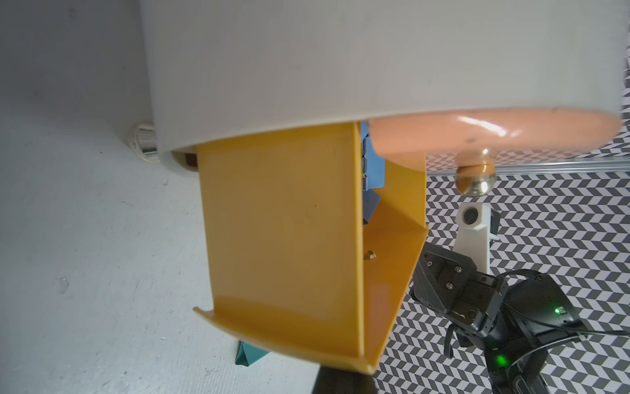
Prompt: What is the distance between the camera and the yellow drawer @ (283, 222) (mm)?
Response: 70

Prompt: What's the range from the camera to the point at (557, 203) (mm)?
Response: 674

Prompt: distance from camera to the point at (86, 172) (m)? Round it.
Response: 0.13

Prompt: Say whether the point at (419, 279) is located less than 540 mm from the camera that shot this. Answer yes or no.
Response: Yes.

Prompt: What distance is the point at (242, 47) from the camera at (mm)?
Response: 56

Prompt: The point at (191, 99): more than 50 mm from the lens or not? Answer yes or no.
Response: Yes.

